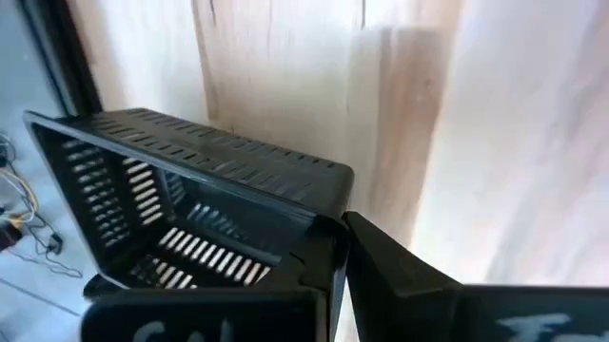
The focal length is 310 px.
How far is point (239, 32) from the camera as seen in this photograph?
15.7 centimetres

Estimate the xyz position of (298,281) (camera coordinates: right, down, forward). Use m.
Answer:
(-0.002, 0.021, 0.061)

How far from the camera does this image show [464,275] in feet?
0.567

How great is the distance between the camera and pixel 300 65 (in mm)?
153

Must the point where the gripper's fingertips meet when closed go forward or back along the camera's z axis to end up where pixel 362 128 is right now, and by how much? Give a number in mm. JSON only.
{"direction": "forward", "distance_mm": 46}

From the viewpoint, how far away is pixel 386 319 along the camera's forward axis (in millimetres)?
61

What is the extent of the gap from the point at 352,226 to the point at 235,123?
0.117 meters

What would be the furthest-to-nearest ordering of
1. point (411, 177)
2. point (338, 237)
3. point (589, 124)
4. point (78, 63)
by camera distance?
point (78, 63) → point (411, 177) → point (589, 124) → point (338, 237)

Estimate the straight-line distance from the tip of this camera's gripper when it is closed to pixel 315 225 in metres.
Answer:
0.019

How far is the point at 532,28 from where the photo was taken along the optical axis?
113 mm

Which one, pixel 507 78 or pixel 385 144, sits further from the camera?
pixel 385 144

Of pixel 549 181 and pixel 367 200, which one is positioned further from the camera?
pixel 367 200

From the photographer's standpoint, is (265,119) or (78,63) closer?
(265,119)

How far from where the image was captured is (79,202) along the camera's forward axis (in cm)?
15.4

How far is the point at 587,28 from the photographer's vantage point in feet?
0.353

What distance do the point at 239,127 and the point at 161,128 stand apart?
47mm

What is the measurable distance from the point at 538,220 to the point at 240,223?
0.161m

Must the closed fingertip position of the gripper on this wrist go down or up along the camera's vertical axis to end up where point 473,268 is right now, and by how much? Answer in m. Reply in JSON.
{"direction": "down", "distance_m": 0.033}

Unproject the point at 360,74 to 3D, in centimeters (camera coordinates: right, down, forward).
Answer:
(2.5, -4.7, 14.4)

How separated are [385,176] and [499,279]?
84 millimetres

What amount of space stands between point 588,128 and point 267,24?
0.473ft

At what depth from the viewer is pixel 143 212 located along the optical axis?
0.617 feet

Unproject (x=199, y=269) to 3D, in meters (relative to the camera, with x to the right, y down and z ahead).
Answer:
(-0.066, 0.058, 0.188)

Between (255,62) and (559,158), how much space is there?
0.147 m

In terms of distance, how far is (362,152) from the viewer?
0.162m

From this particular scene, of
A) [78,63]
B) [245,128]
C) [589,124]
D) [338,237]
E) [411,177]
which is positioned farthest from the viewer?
[78,63]

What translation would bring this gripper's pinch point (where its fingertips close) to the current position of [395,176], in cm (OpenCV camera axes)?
(3.6, -1.8, 5.1)
